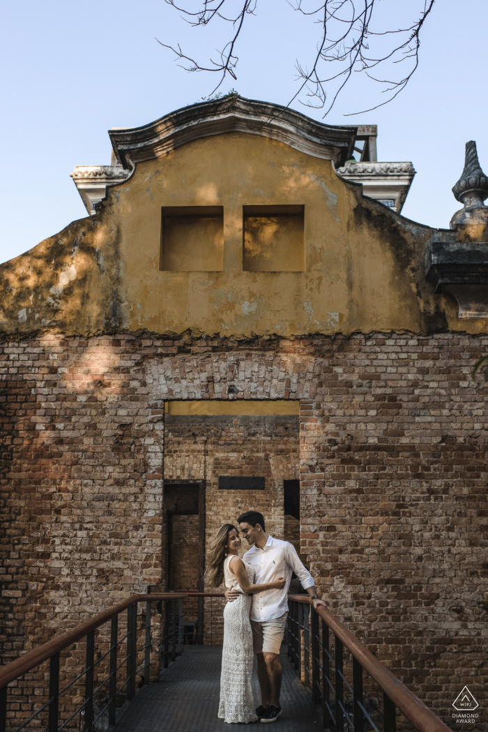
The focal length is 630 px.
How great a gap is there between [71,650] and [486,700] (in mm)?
4100

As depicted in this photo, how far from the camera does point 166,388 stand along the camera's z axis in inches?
263

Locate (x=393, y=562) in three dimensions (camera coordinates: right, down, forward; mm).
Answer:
(1511, 1980, 6320)

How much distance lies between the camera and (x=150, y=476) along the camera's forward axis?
6.54 meters

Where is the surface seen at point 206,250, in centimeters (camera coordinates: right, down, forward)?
(-44, -134, 728)

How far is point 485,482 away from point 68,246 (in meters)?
5.18

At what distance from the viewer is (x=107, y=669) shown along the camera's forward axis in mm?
6219

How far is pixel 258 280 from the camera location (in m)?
6.90

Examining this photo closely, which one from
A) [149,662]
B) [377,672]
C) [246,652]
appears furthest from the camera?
[149,662]

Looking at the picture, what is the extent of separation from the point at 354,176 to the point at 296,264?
732 centimetres

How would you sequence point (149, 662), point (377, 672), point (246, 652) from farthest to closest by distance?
point (149, 662)
point (246, 652)
point (377, 672)

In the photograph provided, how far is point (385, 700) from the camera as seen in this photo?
3.04 m

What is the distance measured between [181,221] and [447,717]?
5.88m

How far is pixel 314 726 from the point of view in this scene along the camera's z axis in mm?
4613

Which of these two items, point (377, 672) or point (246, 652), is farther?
point (246, 652)

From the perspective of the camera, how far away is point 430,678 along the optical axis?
20.0 feet

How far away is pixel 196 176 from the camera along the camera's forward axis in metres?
7.17

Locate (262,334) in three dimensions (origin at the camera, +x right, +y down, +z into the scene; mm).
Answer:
(200, -340, 6773)

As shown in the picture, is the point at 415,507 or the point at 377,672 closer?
the point at 377,672

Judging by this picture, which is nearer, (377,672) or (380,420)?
(377,672)

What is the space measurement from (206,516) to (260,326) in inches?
268

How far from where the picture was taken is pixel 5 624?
632cm

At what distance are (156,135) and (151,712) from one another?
228 inches
